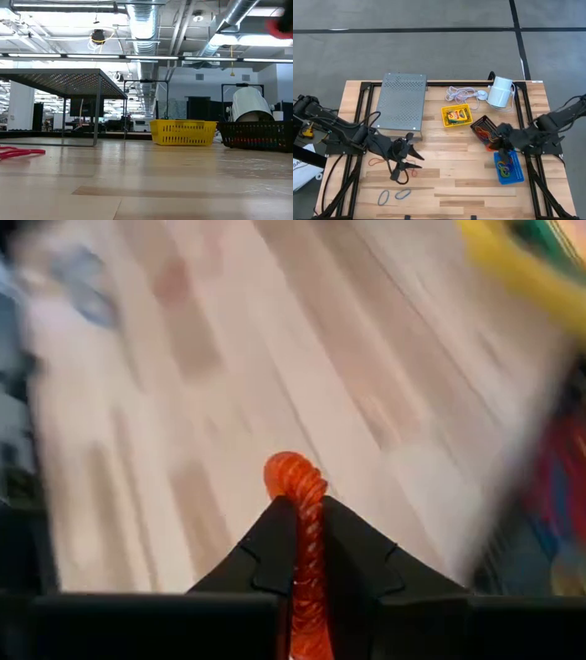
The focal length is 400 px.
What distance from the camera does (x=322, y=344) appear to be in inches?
13.80

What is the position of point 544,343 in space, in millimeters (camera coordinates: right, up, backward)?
(175, 67, -292)

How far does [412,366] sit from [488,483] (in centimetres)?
10.3

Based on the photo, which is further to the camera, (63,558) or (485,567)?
(63,558)

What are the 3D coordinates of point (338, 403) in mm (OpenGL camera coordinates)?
(36, 30, -329)

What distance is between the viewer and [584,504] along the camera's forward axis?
0.250 metres

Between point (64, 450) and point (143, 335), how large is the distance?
5.91 inches

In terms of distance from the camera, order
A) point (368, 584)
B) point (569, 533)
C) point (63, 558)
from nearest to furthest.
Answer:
point (368, 584), point (569, 533), point (63, 558)

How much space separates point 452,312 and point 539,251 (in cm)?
6.7

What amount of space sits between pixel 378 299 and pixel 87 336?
1.093 ft

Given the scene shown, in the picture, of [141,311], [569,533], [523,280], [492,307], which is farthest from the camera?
[141,311]

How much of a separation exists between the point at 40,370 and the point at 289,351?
323 mm

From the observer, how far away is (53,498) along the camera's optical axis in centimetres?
40.0

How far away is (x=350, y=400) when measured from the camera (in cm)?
32.7

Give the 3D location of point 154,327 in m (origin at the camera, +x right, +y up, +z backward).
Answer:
(-0.149, 0.121, -0.424)

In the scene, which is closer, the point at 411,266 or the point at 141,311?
the point at 411,266

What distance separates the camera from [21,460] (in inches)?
16.87

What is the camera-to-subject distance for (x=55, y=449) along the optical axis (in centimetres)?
42.1

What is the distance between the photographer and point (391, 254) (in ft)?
1.164

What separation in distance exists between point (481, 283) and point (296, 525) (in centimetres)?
30.8

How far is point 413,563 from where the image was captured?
0.225 feet

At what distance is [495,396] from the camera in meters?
0.293

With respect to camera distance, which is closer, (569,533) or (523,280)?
(569,533)
